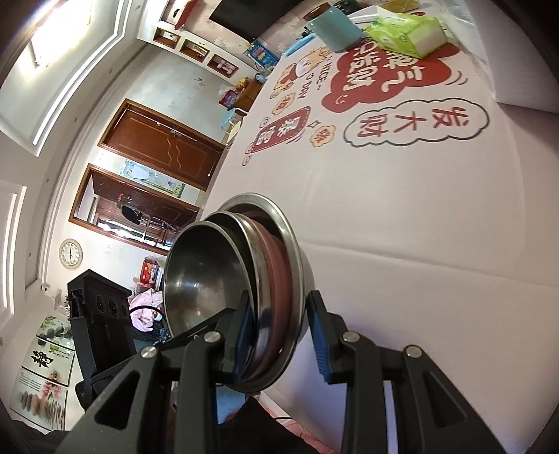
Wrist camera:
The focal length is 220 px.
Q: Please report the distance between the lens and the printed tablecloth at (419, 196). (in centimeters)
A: It's roughly 18.4 centimeters from the lens.
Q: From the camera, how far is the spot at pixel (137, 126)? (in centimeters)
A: It's roughly 257.8 centimeters from the lens.
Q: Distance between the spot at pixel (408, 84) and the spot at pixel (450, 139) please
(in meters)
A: About 0.136 meters.
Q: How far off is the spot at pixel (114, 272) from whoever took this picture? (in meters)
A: Roughly 2.590 meters.
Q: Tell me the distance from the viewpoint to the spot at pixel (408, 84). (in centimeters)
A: Approximately 21.6 centimeters.
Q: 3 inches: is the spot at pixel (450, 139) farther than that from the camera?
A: yes
